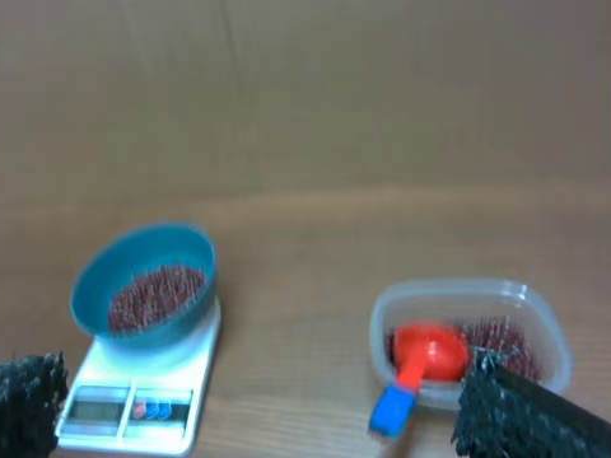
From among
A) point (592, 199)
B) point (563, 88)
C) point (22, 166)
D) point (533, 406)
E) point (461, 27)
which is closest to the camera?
point (533, 406)

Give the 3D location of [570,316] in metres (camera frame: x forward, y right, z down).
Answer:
(0.471, 0.284, 0.094)

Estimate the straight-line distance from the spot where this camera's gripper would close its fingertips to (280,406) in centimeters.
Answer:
36.5

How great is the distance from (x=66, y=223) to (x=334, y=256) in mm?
507

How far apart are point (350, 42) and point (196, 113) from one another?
251 millimetres

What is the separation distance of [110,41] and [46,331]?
16.51 inches

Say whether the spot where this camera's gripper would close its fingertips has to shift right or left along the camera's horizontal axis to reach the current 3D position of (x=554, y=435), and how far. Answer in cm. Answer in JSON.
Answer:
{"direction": "right", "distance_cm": 5.0}

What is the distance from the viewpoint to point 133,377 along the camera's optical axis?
441 millimetres

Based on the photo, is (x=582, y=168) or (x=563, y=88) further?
(x=582, y=168)

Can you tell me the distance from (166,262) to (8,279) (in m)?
0.316

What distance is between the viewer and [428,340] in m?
0.411

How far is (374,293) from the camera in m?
0.525

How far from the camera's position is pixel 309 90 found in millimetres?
590

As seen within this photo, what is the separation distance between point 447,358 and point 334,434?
0.130 m

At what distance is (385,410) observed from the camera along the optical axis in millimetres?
326

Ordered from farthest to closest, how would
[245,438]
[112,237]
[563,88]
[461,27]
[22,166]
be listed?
[22,166] > [112,237] > [563,88] > [461,27] > [245,438]

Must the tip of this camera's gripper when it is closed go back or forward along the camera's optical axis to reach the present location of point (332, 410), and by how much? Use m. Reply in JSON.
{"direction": "forward", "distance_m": 0.324}

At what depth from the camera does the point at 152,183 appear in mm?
723

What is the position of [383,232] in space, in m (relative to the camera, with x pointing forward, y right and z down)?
(0.607, 0.111, 0.005)

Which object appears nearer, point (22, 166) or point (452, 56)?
point (452, 56)

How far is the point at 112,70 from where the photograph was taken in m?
0.592

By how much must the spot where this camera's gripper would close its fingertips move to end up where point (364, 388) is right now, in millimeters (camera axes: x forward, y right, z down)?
(338, 69, 130)

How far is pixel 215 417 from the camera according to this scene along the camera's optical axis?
1.390 ft

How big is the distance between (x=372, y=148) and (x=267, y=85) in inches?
7.21

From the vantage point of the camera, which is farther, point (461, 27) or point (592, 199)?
point (592, 199)

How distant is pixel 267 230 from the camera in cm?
64.0

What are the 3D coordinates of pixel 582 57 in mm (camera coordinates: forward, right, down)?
(536, 338, -210)
